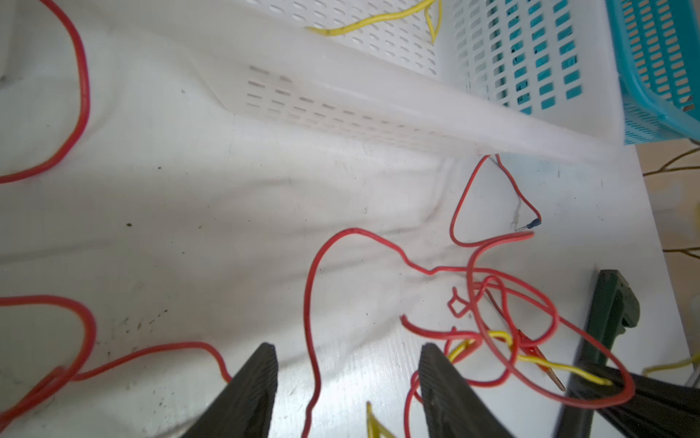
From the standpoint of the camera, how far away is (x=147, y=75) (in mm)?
137

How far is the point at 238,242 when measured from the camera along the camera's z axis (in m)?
0.146

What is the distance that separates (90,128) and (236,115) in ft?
0.230

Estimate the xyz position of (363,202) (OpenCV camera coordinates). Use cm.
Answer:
(1.1, -1.2, 18.5)

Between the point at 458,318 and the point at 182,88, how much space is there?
0.254 meters

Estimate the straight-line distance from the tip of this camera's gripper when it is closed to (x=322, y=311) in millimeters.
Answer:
69

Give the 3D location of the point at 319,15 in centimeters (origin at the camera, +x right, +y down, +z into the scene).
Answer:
(-2.3, -14.6, 18.7)

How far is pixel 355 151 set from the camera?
0.618 ft

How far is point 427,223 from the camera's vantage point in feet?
0.684

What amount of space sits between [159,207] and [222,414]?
112mm

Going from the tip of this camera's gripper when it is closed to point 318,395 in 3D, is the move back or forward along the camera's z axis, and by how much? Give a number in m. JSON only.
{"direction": "forward", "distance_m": 0.059}

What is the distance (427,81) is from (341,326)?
0.468 feet

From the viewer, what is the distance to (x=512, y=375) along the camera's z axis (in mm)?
227

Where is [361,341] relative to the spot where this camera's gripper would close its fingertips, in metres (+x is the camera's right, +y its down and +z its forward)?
(0.009, 0.029, 0.076)

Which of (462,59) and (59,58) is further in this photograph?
(462,59)

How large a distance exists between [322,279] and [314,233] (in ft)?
0.096

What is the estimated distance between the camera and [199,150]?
14.3 cm

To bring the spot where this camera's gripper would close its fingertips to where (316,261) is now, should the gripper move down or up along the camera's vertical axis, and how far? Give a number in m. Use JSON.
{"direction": "up", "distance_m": 0.024}

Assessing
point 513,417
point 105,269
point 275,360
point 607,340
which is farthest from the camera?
point 607,340

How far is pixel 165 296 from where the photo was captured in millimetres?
128

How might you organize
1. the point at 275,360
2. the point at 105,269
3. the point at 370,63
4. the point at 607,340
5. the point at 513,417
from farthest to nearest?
the point at 607,340 → the point at 513,417 → the point at 105,269 → the point at 275,360 → the point at 370,63

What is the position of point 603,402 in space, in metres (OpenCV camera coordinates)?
(0.139, 0.094, 0.134)

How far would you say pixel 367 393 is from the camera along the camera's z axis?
16.6cm

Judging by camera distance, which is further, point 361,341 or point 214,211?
point 361,341

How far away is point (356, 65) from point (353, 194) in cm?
11.5

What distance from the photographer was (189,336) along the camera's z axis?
0.130 metres
